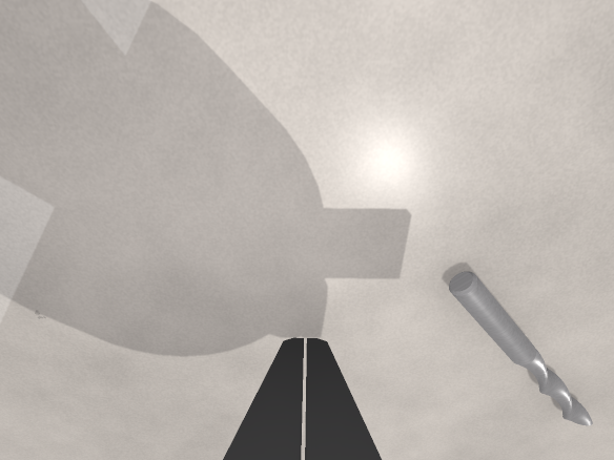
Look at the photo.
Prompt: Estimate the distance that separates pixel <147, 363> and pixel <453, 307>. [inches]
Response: Straight line: 3.8 in.

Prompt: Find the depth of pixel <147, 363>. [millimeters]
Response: About 109 mm from the camera.

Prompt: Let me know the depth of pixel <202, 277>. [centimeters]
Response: About 9.3 cm.

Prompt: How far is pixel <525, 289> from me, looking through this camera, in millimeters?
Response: 95 mm.

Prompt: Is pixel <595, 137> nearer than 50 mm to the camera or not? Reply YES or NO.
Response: NO

